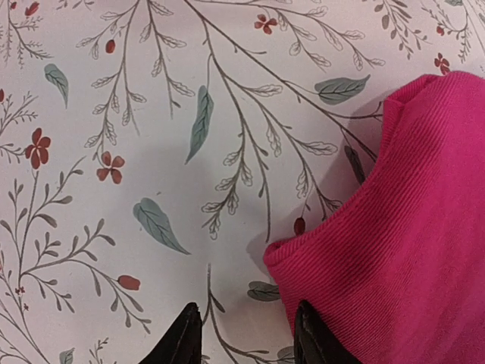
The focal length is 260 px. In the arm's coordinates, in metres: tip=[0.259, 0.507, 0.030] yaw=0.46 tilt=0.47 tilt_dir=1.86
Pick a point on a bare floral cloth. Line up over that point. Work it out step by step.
Bare floral cloth: pixel (151, 114)
Spot straight below the gripper: (243, 293)
Offset right in the picture ~ -0.040 m
Offset up in the picture ~ 0.083 m
Picture right, in the arm's axes = (cos(yaw), sin(yaw)) = (cos(0.46), sin(0.46)) = (0.896, 0.444)
Picture up, in the arm's axes = (-sin(yaw), cos(yaw)) = (-0.444, 0.896)
Move = offset right * picture right + offset up * picture up = -0.040 * (0.896, 0.444) + 0.083 * (-0.444, 0.896) = (-0.073, 0.057) m
Goal = tip + move = (0.259, 0.507) + (-0.073, 0.057) = (0.186, 0.564) m
Distance to move = sqrt((-0.073)**2 + 0.057**2) = 0.093 m
Already lined up (within 0.02 m)? 0.093 >= 0.02, so no
